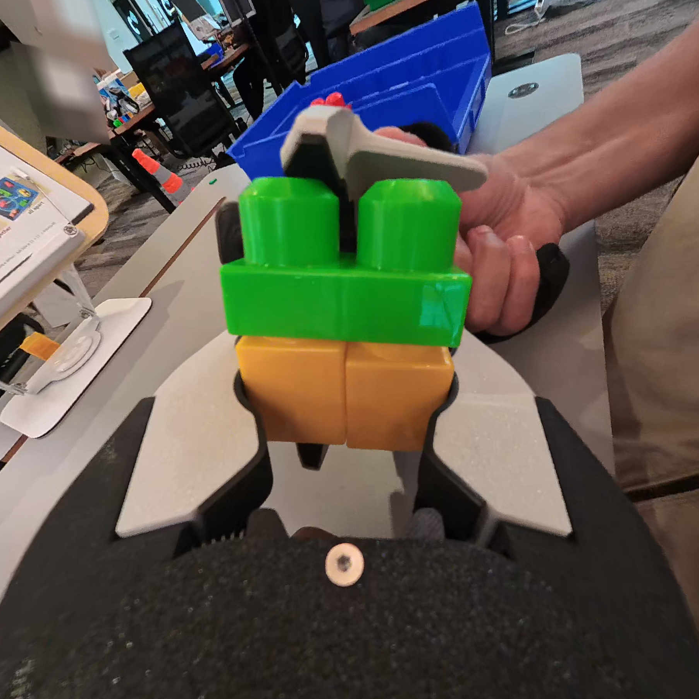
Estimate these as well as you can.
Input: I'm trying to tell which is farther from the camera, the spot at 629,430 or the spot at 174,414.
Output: the spot at 629,430
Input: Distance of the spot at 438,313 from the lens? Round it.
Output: 3 inches
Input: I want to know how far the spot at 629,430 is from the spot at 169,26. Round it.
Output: 123 inches
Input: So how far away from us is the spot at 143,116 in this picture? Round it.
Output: 83 inches
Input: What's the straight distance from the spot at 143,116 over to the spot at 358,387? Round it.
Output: 115 inches
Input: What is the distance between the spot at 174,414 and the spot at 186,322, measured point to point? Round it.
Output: 15 inches
